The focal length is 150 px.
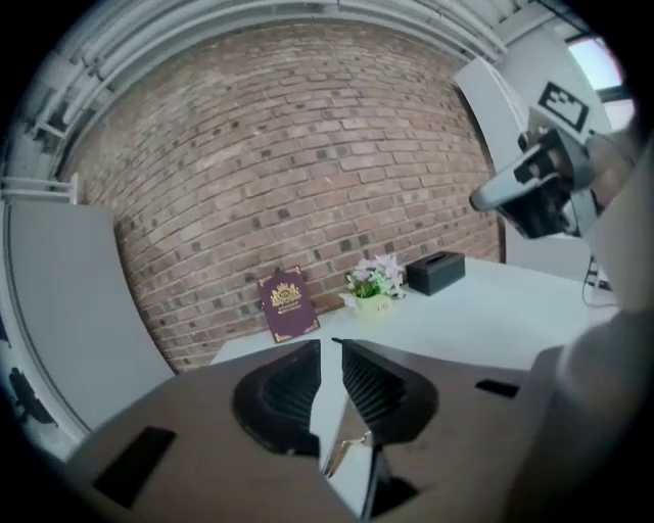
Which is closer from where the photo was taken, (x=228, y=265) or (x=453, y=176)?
(x=228, y=265)

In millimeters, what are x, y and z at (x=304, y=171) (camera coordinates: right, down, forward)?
(-90, -327, 503)

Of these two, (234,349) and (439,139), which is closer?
(234,349)

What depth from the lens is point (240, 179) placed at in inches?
18.43

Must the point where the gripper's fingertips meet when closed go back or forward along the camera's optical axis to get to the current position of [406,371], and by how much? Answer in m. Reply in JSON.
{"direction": "back", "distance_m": 0.056}

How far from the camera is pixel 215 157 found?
0.433m

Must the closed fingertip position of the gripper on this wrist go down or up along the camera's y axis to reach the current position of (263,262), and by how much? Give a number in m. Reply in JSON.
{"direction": "up", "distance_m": 0.052}

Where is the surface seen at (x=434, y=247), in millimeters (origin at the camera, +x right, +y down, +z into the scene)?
(501, -66, 645)

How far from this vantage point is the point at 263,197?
494 millimetres

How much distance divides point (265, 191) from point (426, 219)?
68.0 cm

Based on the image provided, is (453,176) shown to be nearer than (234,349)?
No

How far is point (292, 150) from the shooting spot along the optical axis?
0.482m

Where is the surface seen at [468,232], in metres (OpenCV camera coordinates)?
(0.780, -0.164, 0.679)

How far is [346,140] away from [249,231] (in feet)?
1.661

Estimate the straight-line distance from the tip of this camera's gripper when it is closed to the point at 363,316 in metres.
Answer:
0.382

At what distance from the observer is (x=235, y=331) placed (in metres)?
0.547

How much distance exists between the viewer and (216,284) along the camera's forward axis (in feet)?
1.672

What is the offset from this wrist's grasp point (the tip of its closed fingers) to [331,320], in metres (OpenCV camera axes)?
(0.001, 0.155, 0.416)

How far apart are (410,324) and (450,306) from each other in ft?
0.461

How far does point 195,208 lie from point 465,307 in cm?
95.5

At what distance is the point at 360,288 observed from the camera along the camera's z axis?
1.494 feet

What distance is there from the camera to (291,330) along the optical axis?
1.486 ft

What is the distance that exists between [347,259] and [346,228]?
0.120 m

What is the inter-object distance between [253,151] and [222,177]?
0.487 feet

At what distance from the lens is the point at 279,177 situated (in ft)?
1.615
